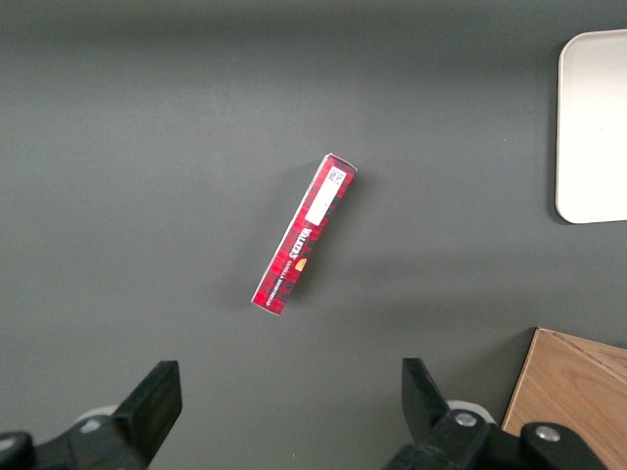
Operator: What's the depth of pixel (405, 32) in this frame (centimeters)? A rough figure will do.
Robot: Estimated at 51 cm.
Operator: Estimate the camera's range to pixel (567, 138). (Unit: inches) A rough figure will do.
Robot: Estimated at 21 in.
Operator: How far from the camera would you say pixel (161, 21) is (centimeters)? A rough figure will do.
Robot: Around 51 cm.
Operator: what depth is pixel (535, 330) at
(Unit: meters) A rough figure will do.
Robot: Roughly 0.58 m.
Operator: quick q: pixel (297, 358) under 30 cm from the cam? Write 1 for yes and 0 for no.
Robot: 0
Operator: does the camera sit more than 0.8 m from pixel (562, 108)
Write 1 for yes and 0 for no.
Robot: 0
